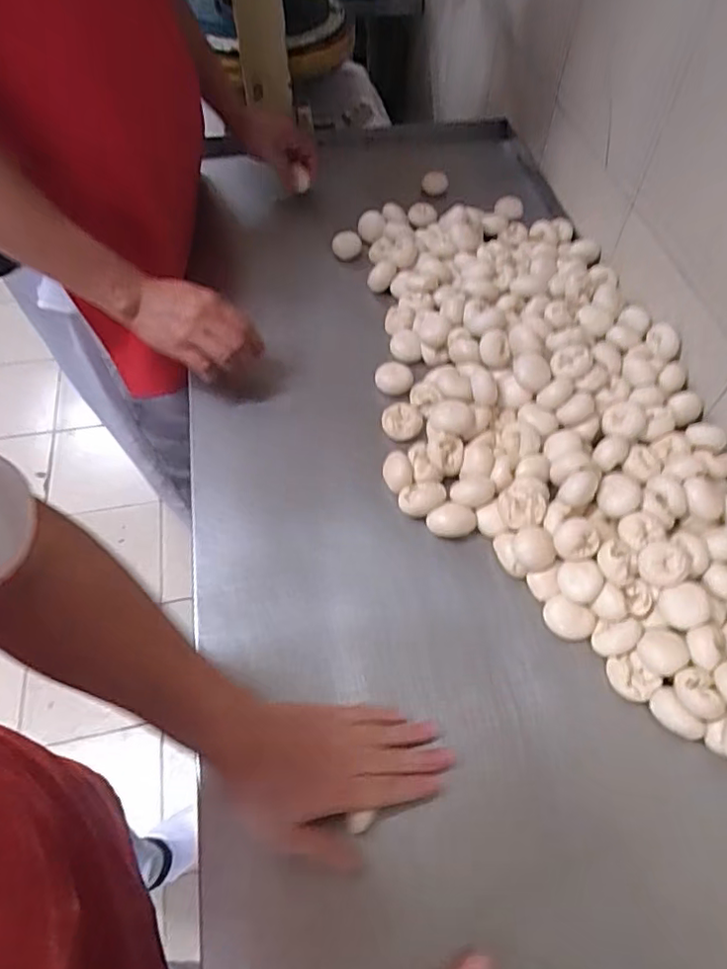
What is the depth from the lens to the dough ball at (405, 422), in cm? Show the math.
Edges: (381, 422), (424, 422)
Real span parallel to the image plane ≈ 5.4 cm
Span in pixels = 424 - 381 = 43 px
Focal length ≈ 590 px
Distance = focal length · real span / span in pixels = 590 · 5.4 / 43 = 74.1 cm
